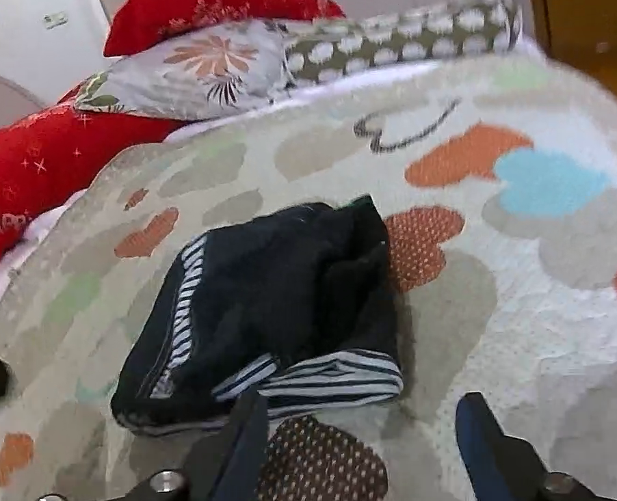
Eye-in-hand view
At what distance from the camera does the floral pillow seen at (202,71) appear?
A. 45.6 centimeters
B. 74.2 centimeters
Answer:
B
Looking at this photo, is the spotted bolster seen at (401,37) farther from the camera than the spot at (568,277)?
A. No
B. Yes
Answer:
B
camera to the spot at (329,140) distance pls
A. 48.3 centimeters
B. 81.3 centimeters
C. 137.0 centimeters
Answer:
A
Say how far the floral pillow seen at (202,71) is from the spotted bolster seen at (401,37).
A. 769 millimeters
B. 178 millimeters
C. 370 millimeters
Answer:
C
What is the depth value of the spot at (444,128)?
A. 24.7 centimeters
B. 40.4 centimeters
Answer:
B
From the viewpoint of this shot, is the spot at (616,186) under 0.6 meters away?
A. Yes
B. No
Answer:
A
